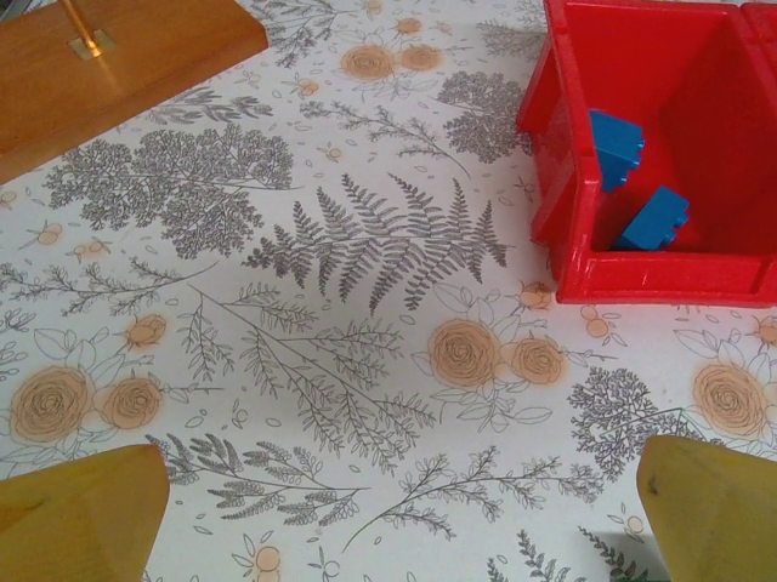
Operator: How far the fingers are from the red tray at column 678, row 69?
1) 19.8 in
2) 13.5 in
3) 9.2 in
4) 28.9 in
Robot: 2
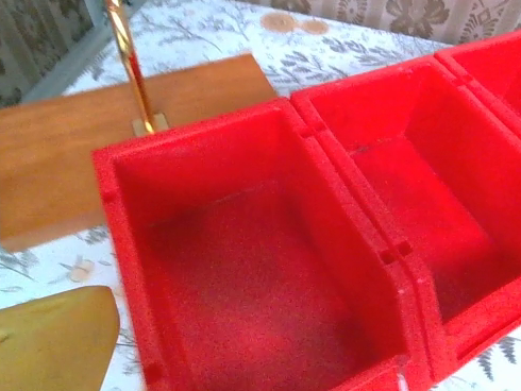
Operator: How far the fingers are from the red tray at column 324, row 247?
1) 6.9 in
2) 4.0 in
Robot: 1
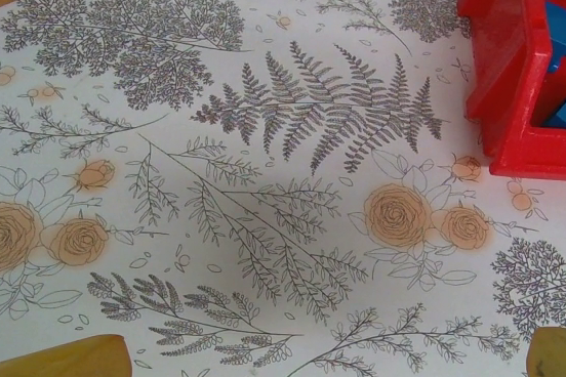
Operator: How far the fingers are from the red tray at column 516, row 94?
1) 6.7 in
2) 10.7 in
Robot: 1
